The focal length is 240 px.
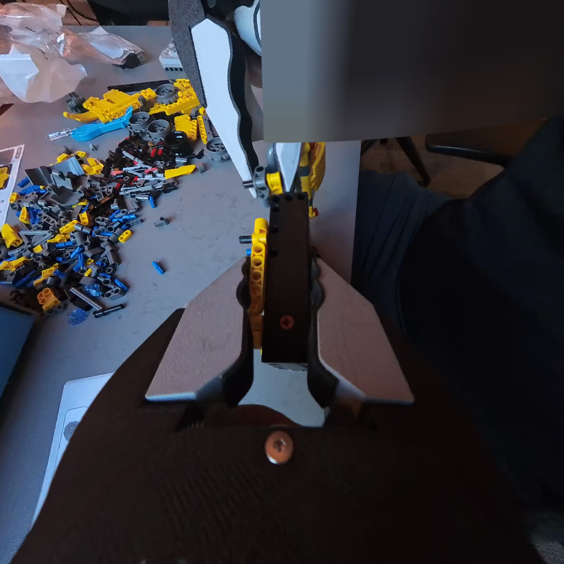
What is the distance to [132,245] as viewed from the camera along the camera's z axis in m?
0.261

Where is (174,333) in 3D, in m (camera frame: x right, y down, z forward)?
(-0.037, 0.018, 0.082)

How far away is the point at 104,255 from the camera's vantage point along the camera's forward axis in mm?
251

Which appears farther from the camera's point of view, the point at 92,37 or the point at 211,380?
the point at 92,37

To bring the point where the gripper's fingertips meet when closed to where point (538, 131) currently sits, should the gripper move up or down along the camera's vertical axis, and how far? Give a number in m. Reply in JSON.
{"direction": "up", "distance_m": 0.111}

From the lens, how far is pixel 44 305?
0.745 feet

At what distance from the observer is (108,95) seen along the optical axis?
382mm

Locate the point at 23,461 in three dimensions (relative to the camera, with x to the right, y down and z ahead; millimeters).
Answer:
(-194, 135, 178)

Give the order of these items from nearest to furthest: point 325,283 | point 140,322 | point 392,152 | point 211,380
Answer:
point 211,380, point 325,283, point 140,322, point 392,152

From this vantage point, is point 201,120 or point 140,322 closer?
point 140,322

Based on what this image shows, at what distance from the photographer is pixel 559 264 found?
6.19 inches

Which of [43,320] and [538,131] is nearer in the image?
[538,131]

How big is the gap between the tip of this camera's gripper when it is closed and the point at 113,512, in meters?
0.127

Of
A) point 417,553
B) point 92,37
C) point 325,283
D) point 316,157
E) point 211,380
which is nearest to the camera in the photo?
point 417,553

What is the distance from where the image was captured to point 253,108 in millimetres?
182

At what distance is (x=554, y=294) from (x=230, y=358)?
0.215 metres

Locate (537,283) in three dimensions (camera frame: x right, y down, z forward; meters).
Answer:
(0.179, 0.001, 0.166)

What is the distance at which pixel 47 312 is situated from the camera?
0.228 m

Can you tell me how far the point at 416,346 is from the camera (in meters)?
0.253

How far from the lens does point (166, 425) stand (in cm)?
5.7

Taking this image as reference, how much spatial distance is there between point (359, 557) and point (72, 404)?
0.811 feet

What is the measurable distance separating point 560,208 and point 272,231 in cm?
19.8

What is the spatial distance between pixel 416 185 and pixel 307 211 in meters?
0.330

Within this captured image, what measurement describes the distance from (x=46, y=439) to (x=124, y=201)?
0.246 meters

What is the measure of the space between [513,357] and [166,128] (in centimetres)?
45.1

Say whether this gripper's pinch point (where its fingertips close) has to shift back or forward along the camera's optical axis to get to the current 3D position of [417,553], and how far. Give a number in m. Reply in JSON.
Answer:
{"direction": "back", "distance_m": 0.115}

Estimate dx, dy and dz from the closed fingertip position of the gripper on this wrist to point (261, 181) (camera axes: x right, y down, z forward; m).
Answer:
(-0.013, -0.051, 0.003)
